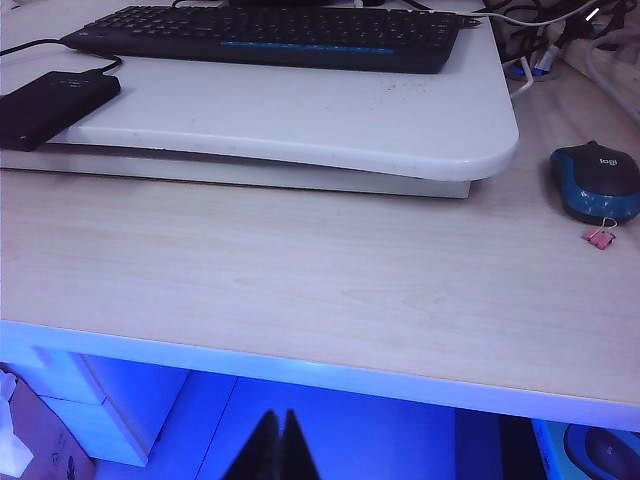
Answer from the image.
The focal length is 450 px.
**Question:** Which has the lower depth value, the surface at 527,200 or the surface at 486,376? Return JSON.
**Answer:** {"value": "surface at 486,376"}

**Question:** Find the distance between the surface at 212,116 and the camera. Report lengths in mm. Return JSON.
**Answer:** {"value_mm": 382}

**Question:** What's the depth to the surface at 54,201 (mm)? Return JSON.
**Answer:** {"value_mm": 400}

**Question:** How much distance separates the camera from the surface at 310,128 (mm)? Return JSON.
**Answer:** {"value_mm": 356}

**Question:** What's the camera depth reading for the surface at 351,108 (mm)? Return JSON.
**Answer:** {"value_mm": 379}

